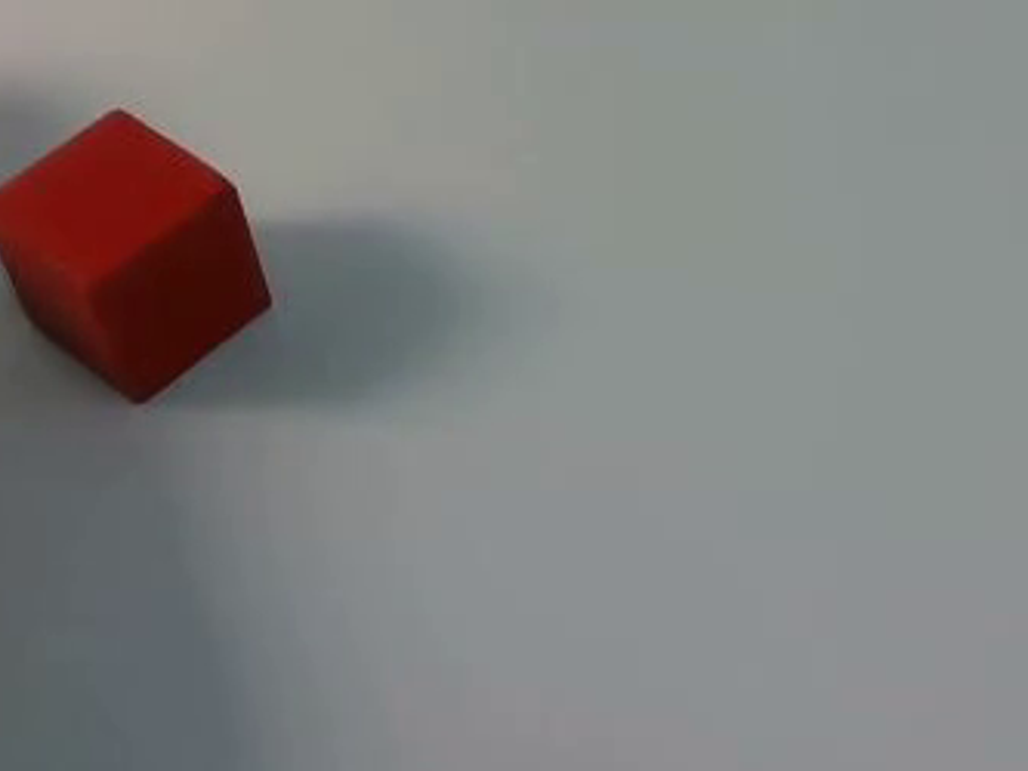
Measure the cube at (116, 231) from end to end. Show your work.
True size ≈ 7.0 cm
Endpoints: (55, 146), (206, 357)
Apparent size = √((206 - 55)² + (357 - 146)²) = 259 px
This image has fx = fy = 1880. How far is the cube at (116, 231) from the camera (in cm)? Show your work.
Depth = focal length × true size / apparent size = 1880 × 7.0 / 259 = 50.8 cm
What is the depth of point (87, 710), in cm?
45.6
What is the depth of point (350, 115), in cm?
58.9
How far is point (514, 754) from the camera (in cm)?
43.8
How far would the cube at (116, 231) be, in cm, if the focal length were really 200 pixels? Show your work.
Depth = focal length × true size / apparent size = 200 × 7.0 / 259 = 5.4 cm
